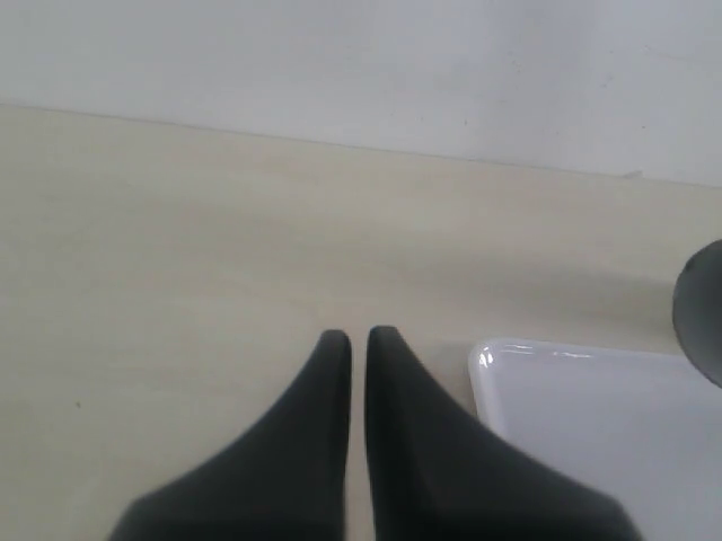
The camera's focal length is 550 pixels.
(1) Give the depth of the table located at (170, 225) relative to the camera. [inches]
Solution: 19.2 in.
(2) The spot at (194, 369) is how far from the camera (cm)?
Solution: 35.4 cm.
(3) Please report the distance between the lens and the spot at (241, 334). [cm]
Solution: 38.4 cm.
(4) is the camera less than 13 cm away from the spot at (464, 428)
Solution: Yes.
